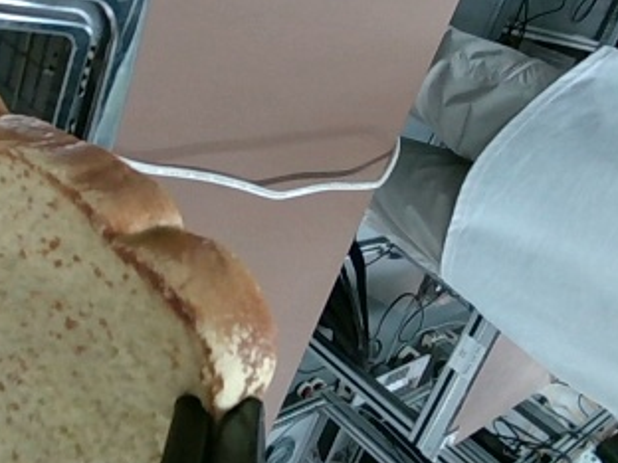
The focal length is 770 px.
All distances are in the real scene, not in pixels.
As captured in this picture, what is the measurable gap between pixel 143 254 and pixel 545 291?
1082 millimetres

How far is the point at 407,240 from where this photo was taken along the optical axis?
136.4 cm

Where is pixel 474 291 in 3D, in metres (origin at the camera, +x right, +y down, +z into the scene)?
(0.259, 0.092, 1.239)

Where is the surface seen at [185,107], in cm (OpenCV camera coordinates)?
(-9.4, -9.4, 57.3)

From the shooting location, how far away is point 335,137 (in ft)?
2.426

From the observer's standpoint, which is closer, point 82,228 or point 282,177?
point 82,228

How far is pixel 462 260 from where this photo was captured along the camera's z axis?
1.247 m

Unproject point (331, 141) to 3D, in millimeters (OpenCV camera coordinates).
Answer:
(21, -88, 738)

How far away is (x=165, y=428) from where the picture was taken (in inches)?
6.12

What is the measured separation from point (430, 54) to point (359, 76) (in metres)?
0.110

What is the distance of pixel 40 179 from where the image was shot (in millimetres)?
166

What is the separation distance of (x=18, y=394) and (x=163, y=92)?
15.37 inches

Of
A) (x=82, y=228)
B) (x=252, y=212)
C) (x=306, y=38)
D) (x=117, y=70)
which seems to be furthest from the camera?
(x=252, y=212)

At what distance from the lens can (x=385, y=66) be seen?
733 millimetres

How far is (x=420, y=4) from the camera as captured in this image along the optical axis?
2.366ft

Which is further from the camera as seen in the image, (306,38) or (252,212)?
(252,212)

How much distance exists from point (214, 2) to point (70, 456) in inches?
16.53

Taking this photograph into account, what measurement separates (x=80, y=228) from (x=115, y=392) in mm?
35

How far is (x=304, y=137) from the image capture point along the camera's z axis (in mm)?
702

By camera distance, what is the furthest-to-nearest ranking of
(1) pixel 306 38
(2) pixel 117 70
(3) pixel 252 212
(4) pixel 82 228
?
(3) pixel 252 212 > (1) pixel 306 38 > (2) pixel 117 70 > (4) pixel 82 228

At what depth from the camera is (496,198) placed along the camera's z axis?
120.2 centimetres

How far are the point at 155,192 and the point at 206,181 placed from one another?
473 millimetres
